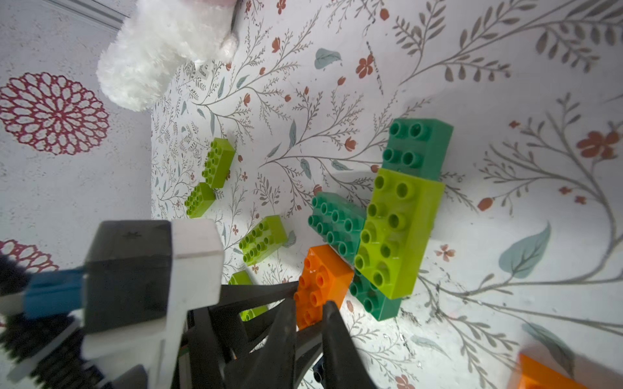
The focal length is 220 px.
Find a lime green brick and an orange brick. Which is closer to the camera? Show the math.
Lime green brick: pixel (403, 206), depth ~ 11.7 cm
Orange brick: pixel (325, 278), depth ~ 15.3 cm
Compare the depths: 11.7 < 15.3
Closer: lime green brick
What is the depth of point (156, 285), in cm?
8.3
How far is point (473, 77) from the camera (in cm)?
13.6
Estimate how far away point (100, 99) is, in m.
0.55
